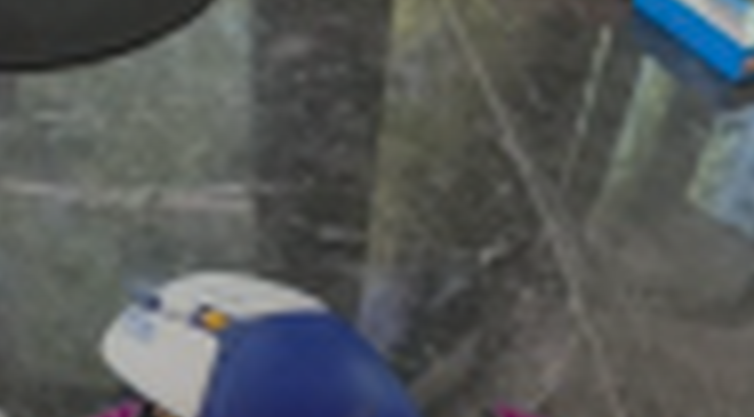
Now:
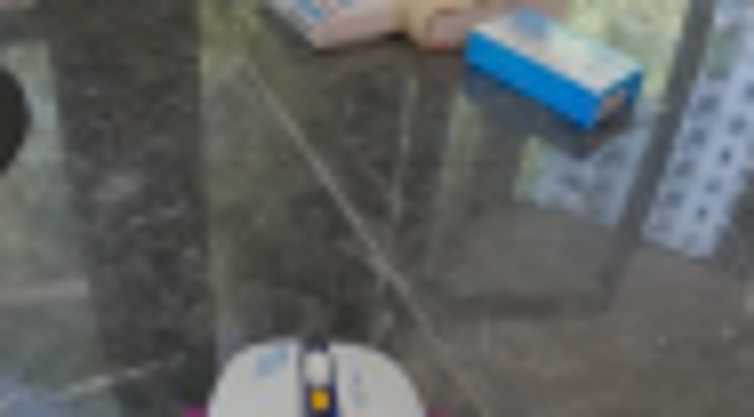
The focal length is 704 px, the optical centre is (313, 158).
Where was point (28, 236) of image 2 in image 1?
[203, 74]
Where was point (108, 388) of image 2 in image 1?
[241, 195]
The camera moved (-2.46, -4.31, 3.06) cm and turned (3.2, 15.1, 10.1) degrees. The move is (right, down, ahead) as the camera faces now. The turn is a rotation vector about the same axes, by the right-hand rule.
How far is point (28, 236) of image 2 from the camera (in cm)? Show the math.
In image 1: (203, 74)
Lens distortion: too large to triangulate
Estimated depth ≈ 31.0 cm
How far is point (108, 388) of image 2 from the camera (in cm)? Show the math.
In image 1: (241, 195)
Lens distortion: too large to triangulate
Estimated depth ≈ 24.5 cm
